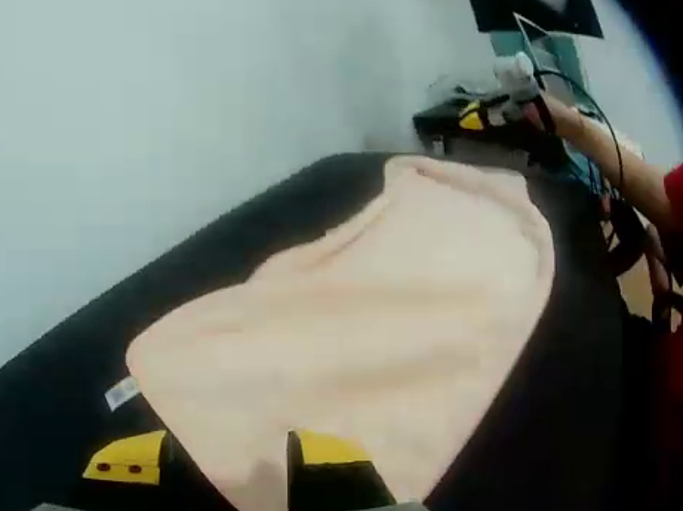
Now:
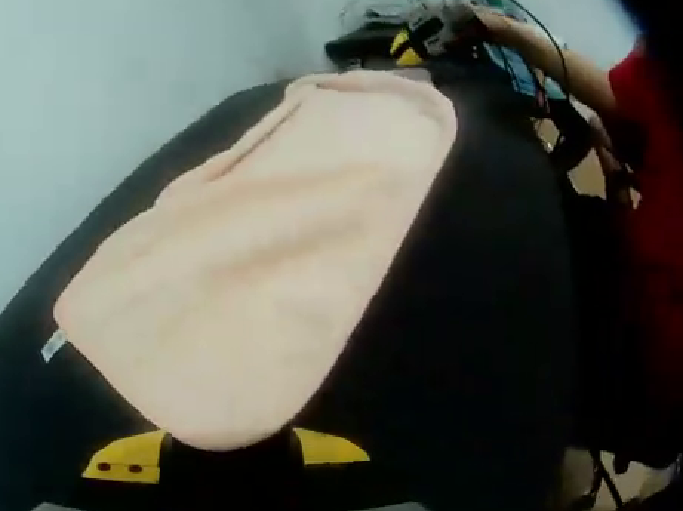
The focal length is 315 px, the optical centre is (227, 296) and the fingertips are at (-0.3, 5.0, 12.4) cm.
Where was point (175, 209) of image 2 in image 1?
[268, 293]
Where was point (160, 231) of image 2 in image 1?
[252, 313]
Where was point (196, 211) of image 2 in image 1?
[293, 301]
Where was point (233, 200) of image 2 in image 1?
[335, 303]
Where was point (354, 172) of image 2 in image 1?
[455, 299]
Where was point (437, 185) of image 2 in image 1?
[538, 330]
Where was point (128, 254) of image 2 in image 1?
[213, 326]
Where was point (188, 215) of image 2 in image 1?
[284, 304]
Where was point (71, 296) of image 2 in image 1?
[147, 348]
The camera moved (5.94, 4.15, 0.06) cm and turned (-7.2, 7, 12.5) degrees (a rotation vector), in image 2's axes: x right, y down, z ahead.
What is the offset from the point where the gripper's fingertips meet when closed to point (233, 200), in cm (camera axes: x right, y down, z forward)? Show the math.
Same point in image 1: (335, 303)
Lens distortion: too large to triangulate
Estimated depth ≈ 30.1 cm
Right of the camera ≈ 0.6 cm
Down from the camera ≈ -9.5 cm
From the fingertips = (right, down, depth) − fingertips = (0.6, -9.5, 30.1) − (-0.3, 5.0, 12.4) = (0.9, -14.5, 17.7) cm
Between the fingers? no
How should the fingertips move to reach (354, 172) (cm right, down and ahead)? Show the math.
Same point in image 1: (455, 299)
Lens distortion: too large to triangulate
Estimated depth ≈ 25.4 cm
Right of the camera ≈ 11.7 cm
Down from the camera ≈ -11.3 cm
From the fingertips = (right, down, depth) − fingertips = (11.7, -11.3, 25.4) − (-0.3, 5.0, 12.4) = (12.0, -16.3, 13.0) cm
Between the fingers? no
